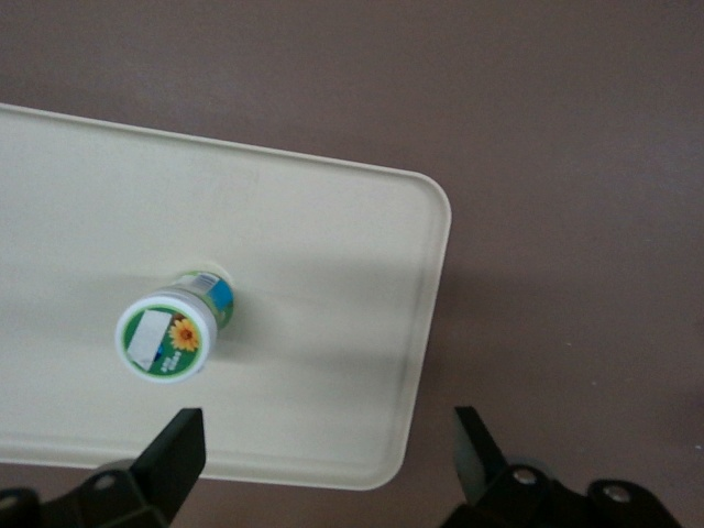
[request] Now find how far the green gum seen at x=167, y=330 is from the spot at x=196, y=345. Measure in inches.
[reply] 0.7 inches
[request] Give the depth of the spot at x=12, y=121 relative to the camera.
a. 41.1 inches b. 21.8 inches c. 11.5 inches
[reply] c.
[request] Looking at this photo, is the spot at x=464, y=402 farther from the camera than the green gum seen at x=167, y=330?
a. No b. Yes
[reply] b.
[request] What's the distance from my viewpoint to the spot at x=196, y=253?
a. 8.8 inches b. 12.6 inches
[reply] b.
[request] distance from camera to the spot at x=144, y=90?
a. 11.7 inches b. 22.4 inches
[reply] a.
[request] Which is more close to camera, the spot at x=196, y=345 or the spot at x=108, y=92?
a. the spot at x=196, y=345 b. the spot at x=108, y=92
[reply] a.
[request] distance from camera to the spot at x=231, y=33?
a. 11.6 inches b. 5.6 inches
[reply] a.
